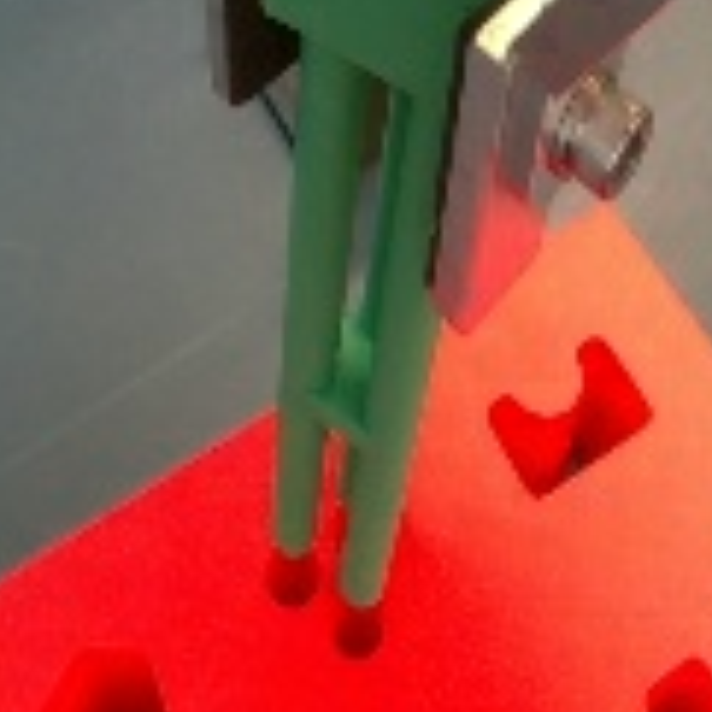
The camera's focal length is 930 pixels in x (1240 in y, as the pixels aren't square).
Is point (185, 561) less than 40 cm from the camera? Yep
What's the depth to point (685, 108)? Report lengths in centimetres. 38.7 cm
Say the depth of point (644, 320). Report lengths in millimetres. 278 mm
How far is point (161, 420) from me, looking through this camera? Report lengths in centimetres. 32.8 cm
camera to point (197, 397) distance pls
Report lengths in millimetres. 332 mm
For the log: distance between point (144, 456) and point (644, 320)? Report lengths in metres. 0.170 m
